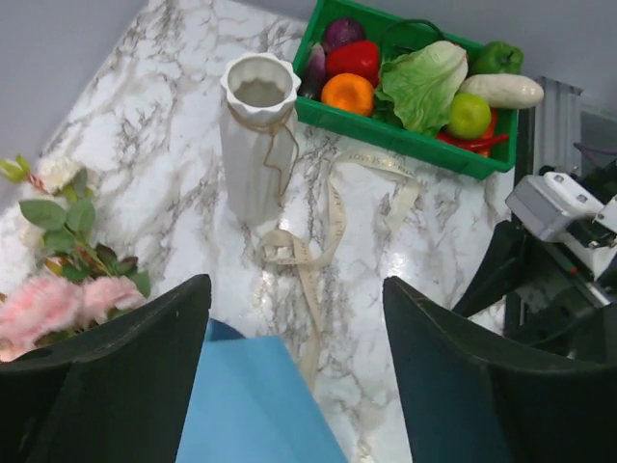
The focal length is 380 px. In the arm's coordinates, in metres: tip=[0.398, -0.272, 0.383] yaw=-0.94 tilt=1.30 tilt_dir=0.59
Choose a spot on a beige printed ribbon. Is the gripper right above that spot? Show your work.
Beige printed ribbon: pixel (333, 207)
Where the gripper would land: (272, 361)
Gap right in the image ≈ 0.082 m
Gap up in the image ≈ 0.224 m
Image right, in the arm's axes = (cos(yaw), sin(yaw)) = (cos(-0.94), sin(-0.94)) = (0.590, -0.808)
Image up, in the arm's axes = (-sin(yaw), cos(yaw)) = (0.808, 0.590)
Move = gap right * image right + gap up * image up = 0.082 * (0.590, -0.808) + 0.224 * (0.808, 0.590) = (0.229, 0.066) m
New position = tip + move = (0.398, -0.272) + (0.229, 0.066) = (0.627, -0.206) m
Length of the move = sqrt(0.229^2 + 0.066^2) = 0.238 m
Lined up (within 0.02 m)? 0.238 >= 0.02, so no
